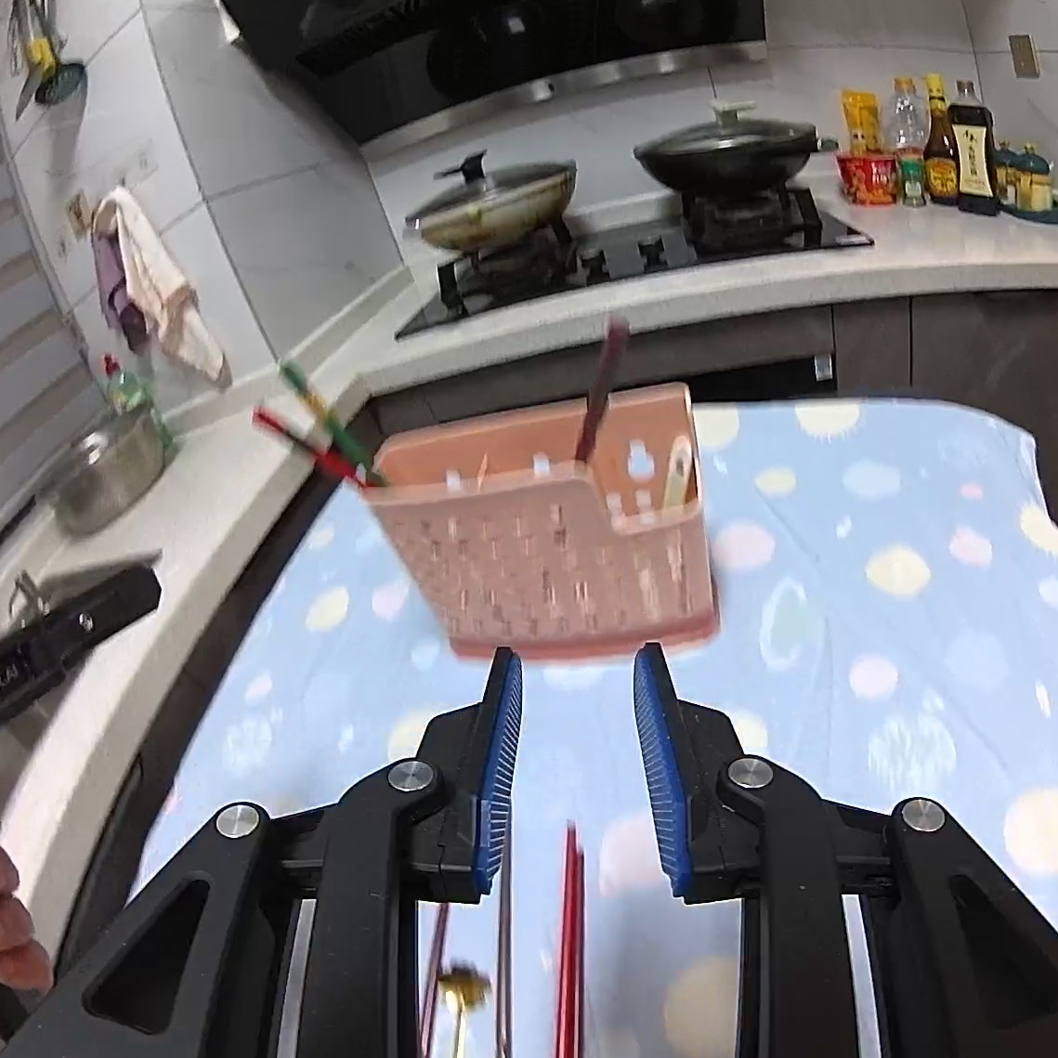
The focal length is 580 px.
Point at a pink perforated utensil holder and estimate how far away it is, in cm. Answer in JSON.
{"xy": [533, 551], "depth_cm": 30.9}
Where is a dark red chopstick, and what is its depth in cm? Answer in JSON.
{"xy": [600, 392], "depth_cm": 24.7}
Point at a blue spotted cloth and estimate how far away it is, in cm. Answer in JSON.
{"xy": [915, 635], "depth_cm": 30.2}
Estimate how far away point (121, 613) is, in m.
0.147
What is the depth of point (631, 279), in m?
0.772
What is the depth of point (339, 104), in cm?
87.4
